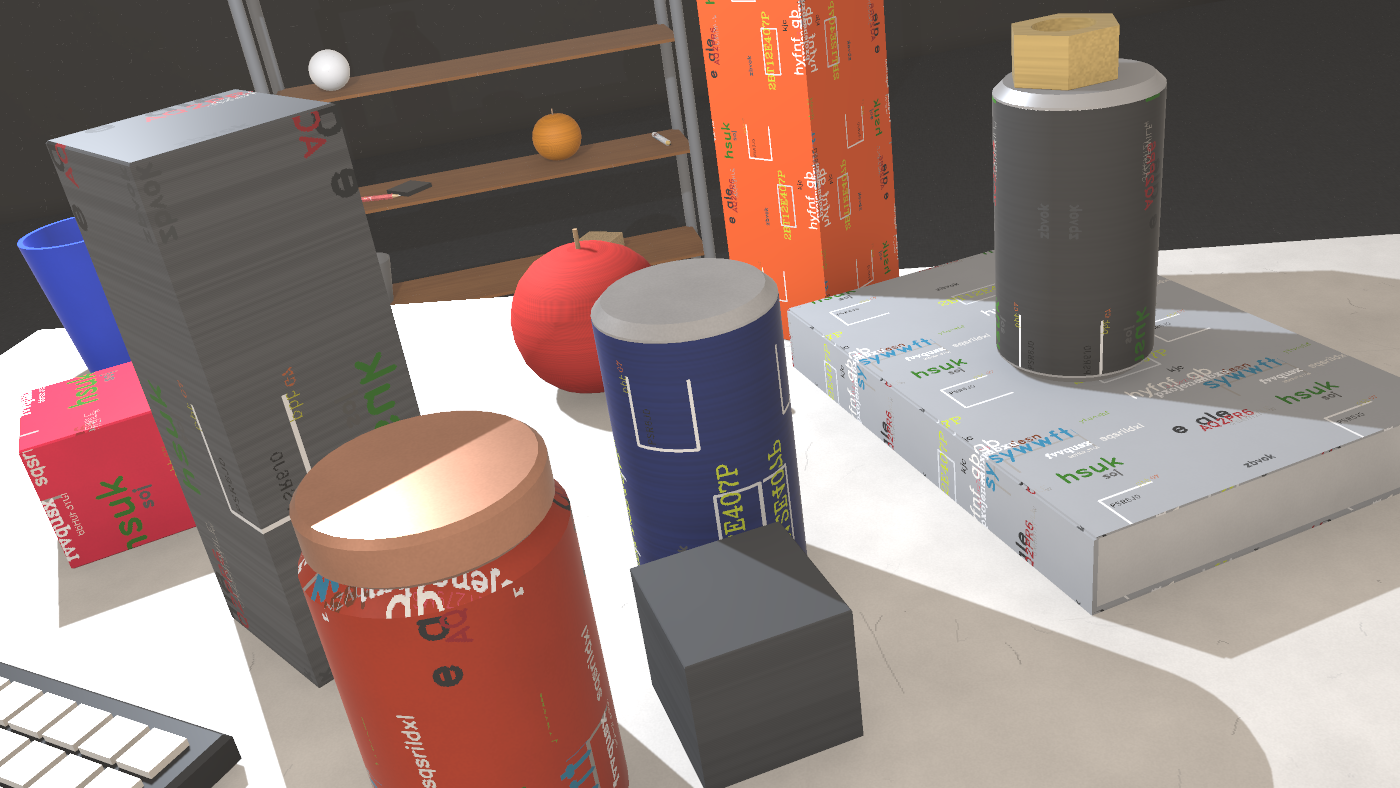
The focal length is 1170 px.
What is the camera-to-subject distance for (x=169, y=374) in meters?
0.399

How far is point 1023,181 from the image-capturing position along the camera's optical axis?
462 millimetres

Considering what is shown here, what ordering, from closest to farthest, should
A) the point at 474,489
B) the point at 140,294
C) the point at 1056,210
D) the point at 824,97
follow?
the point at 474,489 < the point at 140,294 < the point at 1056,210 < the point at 824,97

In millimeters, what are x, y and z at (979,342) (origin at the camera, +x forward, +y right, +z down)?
(539, 129, -24)

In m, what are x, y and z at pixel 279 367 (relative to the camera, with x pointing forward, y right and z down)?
(0.389, -0.140, -0.009)

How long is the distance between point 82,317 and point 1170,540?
61.8 cm

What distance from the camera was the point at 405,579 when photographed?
28.3 centimetres

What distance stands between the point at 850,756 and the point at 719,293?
157 millimetres

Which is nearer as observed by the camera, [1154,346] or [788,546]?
[788,546]

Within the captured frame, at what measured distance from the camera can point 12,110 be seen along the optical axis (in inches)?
137.94

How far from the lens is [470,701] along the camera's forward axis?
29.8cm

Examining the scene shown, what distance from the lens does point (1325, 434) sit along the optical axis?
17.07 inches

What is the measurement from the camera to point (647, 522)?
42.3 centimetres

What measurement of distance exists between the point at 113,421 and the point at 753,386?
0.994 feet

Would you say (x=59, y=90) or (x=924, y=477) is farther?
(x=59, y=90)

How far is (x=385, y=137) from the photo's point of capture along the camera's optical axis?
12.349 feet

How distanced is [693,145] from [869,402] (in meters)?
1.478
